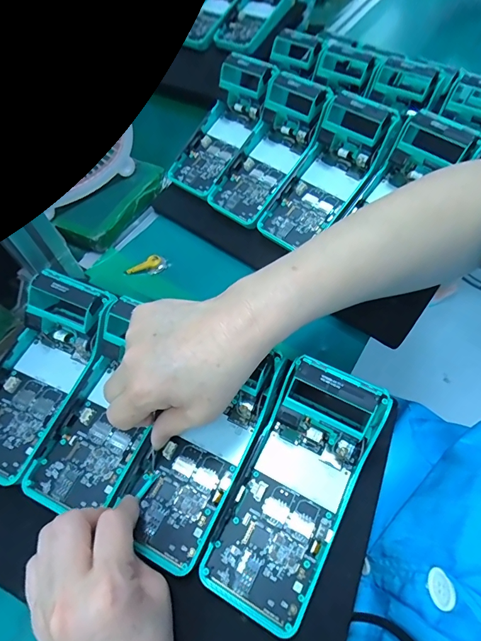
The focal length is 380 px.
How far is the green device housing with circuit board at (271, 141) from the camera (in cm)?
44.5
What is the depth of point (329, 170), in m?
0.41
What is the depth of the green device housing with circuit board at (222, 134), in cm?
49.0
